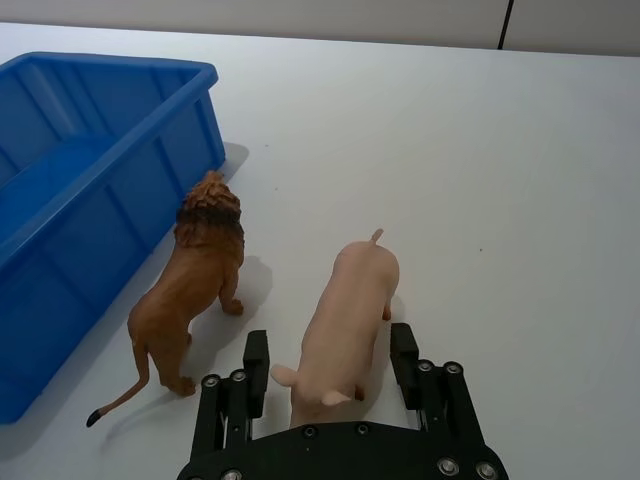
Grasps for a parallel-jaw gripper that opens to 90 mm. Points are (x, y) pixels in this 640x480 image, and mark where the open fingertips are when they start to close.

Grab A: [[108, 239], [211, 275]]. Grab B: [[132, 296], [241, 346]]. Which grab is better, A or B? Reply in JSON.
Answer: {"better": "B", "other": "slips"}

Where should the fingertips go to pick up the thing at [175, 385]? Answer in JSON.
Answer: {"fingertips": [[144, 251], [259, 284]]}

